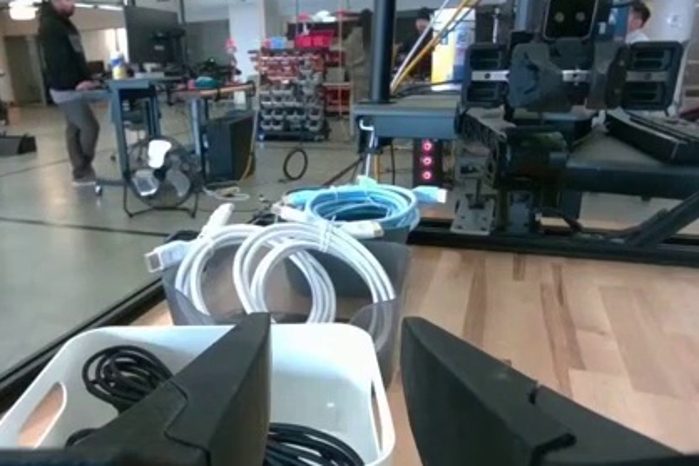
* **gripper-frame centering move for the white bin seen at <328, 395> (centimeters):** 1.3 to the right / 13.7 down
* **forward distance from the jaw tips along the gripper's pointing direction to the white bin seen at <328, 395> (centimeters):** 17.3
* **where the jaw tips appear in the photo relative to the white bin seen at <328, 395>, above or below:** above
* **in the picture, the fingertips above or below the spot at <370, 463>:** above
